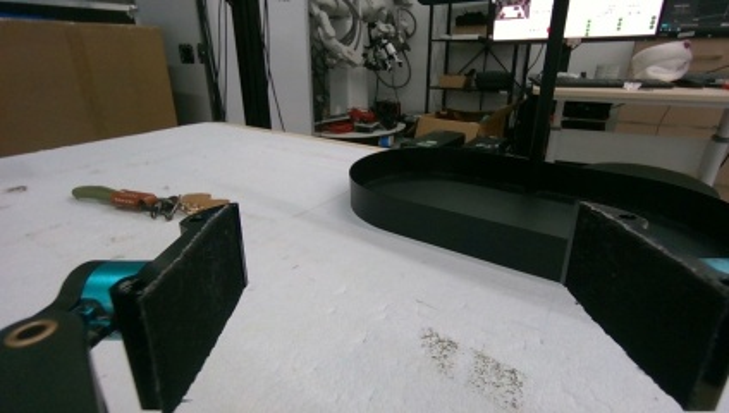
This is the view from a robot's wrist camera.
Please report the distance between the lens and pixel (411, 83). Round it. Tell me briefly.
Estimated at 3.6m.
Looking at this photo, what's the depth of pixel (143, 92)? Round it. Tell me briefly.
Roughly 1.9m.
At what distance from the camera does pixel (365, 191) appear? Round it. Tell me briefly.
About 0.3m.
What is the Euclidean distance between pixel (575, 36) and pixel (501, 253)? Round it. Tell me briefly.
1.6m
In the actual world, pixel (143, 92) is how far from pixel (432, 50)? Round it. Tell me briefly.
Roughly 2.5m.
